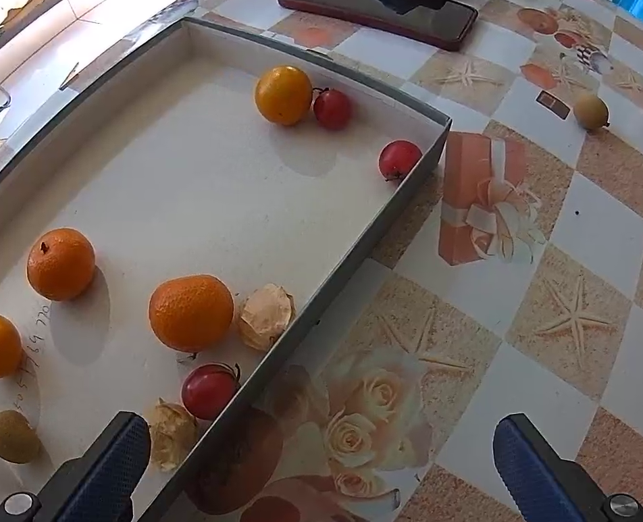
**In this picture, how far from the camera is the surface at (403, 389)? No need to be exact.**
Maybe 7 in.

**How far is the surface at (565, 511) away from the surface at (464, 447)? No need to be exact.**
Looks like 4 in.

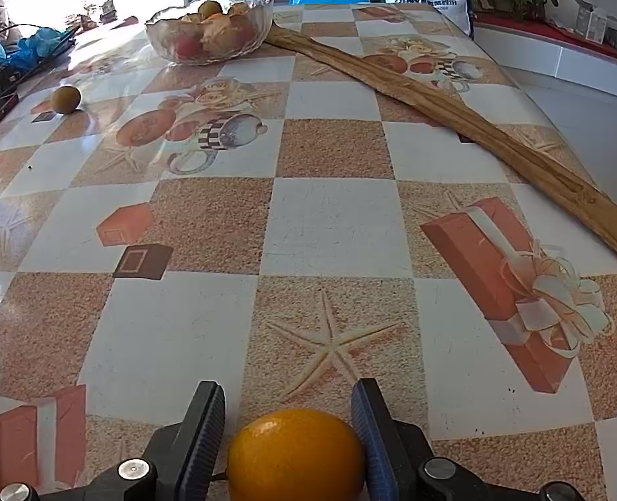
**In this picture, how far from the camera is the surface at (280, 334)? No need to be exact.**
Maybe 6 in.

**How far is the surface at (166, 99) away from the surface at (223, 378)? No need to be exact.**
Looks like 10 in.

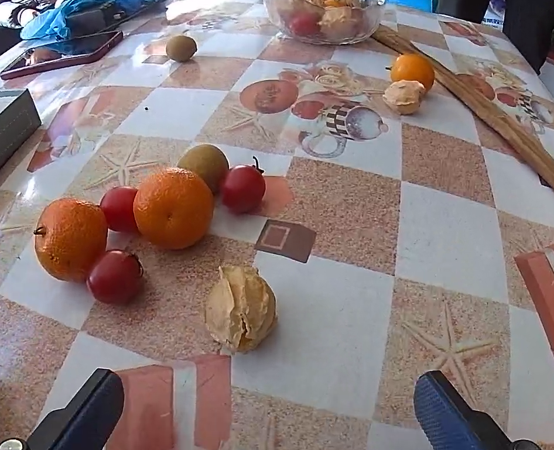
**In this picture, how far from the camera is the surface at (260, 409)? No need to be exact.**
Maybe 5 in.

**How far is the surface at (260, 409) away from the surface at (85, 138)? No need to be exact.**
Looks like 8 in.

